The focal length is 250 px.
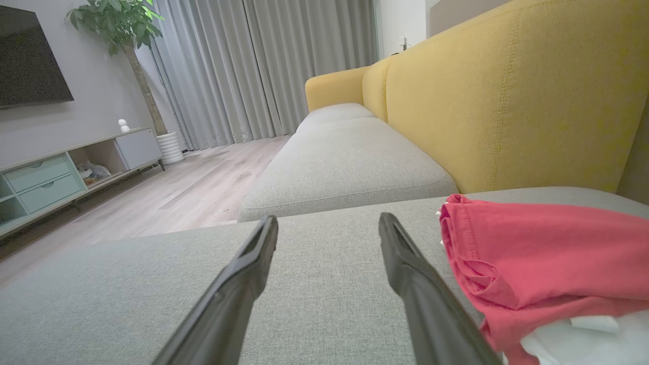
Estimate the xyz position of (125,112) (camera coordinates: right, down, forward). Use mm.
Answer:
(-2175, -978, 2656)

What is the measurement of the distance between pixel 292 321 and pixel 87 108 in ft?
10.25

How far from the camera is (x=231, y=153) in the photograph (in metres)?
3.04

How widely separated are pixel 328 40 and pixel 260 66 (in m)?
0.93

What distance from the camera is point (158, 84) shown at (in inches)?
130.32

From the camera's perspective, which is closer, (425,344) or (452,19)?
(425,344)

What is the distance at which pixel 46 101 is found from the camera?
184.0 centimetres

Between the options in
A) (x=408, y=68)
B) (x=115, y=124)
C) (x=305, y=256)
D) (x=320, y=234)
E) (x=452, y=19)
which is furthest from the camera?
(x=115, y=124)

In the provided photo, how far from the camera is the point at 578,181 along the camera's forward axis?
19.13 inches

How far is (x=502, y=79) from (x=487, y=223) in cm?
39.0

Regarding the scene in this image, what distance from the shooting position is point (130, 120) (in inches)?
106.06

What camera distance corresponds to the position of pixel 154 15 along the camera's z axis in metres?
2.64

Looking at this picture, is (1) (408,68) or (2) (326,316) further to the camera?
(1) (408,68)

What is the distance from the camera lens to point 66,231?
62.79 inches

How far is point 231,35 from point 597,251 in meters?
3.88

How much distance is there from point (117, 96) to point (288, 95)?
191.6cm

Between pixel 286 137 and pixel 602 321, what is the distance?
3.48 metres

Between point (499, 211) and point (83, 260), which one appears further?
point (83, 260)

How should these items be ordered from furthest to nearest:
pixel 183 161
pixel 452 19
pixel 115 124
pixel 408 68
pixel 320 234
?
pixel 183 161 > pixel 115 124 > pixel 452 19 > pixel 408 68 > pixel 320 234

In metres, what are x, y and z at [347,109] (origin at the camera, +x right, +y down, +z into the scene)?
(0.171, -0.754, 2.019)

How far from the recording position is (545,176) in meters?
0.48

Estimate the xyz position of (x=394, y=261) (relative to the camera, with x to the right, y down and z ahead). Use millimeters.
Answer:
(23, 20, 85)

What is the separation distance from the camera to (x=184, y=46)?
10.336 feet
